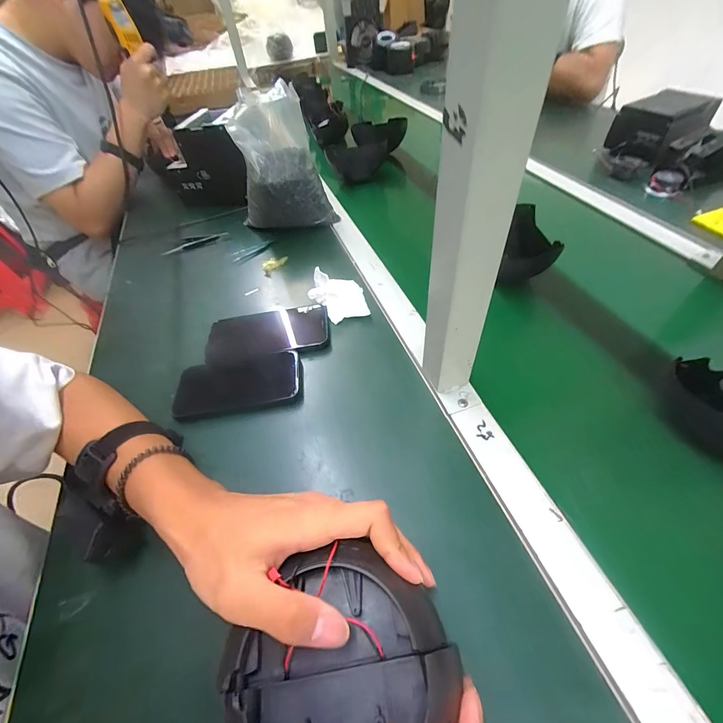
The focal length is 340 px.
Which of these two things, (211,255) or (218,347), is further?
(211,255)

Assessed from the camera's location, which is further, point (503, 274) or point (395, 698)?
point (503, 274)

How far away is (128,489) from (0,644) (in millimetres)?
142

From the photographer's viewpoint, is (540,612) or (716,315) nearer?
(540,612)

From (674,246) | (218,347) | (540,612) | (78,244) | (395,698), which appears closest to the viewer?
(395,698)

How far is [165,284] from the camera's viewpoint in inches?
22.94

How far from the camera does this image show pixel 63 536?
0.31 m

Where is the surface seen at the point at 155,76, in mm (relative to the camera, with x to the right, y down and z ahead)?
(-419, -578, 689)

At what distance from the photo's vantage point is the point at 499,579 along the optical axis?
27.6 cm

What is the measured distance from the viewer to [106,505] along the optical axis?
0.28 m

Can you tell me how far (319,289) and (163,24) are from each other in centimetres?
81.8

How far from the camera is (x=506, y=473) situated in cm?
31.6

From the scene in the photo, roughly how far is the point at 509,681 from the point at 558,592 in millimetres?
70

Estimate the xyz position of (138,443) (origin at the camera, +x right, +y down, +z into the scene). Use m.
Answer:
(-0.187, 0.068, 0.283)

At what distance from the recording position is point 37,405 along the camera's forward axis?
284 millimetres

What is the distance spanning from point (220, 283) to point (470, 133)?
48.6cm

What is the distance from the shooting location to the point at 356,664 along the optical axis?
18.8 cm

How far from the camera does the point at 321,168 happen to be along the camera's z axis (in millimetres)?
963

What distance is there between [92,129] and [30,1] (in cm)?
21.3

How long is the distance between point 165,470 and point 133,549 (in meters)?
0.09

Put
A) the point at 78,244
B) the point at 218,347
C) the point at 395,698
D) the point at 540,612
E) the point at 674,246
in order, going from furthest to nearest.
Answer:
1. the point at 78,244
2. the point at 674,246
3. the point at 218,347
4. the point at 540,612
5. the point at 395,698

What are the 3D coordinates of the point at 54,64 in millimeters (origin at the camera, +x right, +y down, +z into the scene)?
(-666, -645, 736)

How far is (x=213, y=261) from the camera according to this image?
593 millimetres
